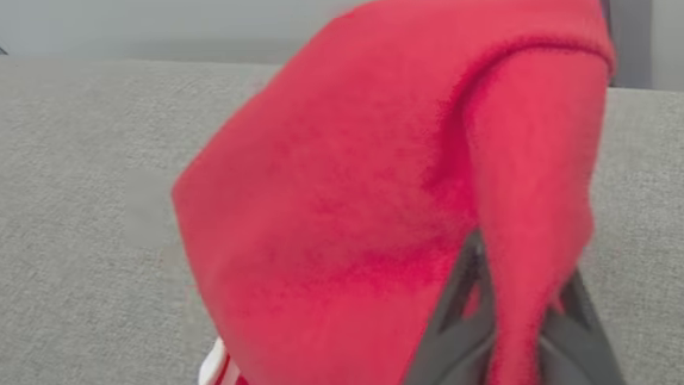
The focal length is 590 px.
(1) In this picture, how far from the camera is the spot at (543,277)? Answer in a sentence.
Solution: From the viewpoint of this photo, the spot at (543,277) is 76 millimetres away.
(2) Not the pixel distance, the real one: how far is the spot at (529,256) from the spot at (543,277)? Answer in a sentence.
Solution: The 3D distance between the spot at (529,256) and the spot at (543,277) comes to 3 millimetres.
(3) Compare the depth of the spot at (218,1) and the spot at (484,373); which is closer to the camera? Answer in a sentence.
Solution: Between the spot at (218,1) and the spot at (484,373), the one closer to the camera is the spot at (484,373).
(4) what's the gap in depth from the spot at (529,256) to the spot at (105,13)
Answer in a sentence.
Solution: The spot at (105,13) is more remote from the camera than the spot at (529,256) by 836 millimetres.
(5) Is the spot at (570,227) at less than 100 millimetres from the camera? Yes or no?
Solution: yes
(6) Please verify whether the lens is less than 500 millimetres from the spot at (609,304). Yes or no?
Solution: yes
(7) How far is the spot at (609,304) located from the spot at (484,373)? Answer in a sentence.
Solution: The distance of the spot at (609,304) from the spot at (484,373) is about 173 millimetres.
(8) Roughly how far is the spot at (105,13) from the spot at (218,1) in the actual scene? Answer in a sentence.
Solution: A string stretched from the spot at (105,13) to the spot at (218,1) would measure 218 millimetres.
